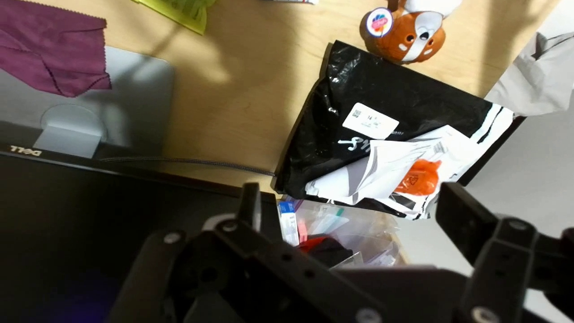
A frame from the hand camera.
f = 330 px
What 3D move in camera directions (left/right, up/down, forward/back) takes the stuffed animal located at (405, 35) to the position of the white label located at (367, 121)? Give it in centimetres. left: 2.9 centimetres, down: 10.7 centimetres, forward: 9.3 centimetres
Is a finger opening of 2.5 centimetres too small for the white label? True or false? true
